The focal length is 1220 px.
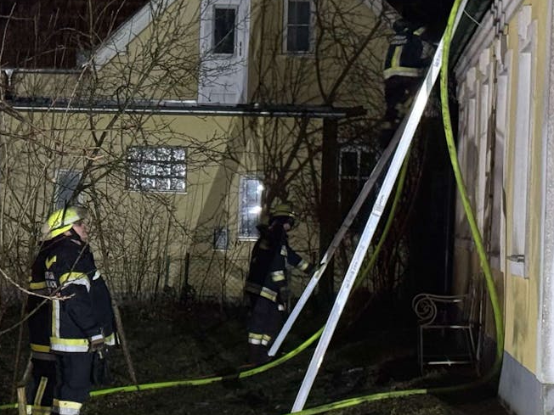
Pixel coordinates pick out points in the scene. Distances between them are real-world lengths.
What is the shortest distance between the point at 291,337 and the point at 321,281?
3468 millimetres

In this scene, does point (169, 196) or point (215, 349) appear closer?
point (215, 349)

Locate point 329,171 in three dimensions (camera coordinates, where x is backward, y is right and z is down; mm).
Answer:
(-19876, 834, -578)

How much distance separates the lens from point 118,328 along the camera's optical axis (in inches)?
430

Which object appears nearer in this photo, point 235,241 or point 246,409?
point 246,409

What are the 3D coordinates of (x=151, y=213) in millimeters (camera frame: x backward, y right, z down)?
(-18808, -1942, 93)

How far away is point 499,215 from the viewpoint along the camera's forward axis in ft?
34.8

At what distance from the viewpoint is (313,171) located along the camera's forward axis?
19.8 m

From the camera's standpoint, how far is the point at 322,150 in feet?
64.9

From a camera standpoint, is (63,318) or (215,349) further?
(215,349)

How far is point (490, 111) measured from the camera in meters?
11.8

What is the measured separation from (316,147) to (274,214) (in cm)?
503

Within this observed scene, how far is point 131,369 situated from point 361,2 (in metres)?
10.1

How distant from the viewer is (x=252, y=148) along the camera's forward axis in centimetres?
1971

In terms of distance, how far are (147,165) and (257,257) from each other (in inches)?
214

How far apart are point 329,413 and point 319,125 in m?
10.7

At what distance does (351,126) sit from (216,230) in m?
2.77

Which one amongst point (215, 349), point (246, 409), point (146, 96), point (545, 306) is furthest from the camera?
point (146, 96)

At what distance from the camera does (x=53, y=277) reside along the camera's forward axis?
29.7ft

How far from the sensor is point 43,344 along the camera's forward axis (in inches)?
369

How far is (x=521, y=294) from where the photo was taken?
883cm

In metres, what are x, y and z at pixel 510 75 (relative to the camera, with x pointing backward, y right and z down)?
(-10.38, 1.93, -1.10)

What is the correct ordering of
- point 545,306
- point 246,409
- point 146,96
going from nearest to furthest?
point 545,306 → point 246,409 → point 146,96
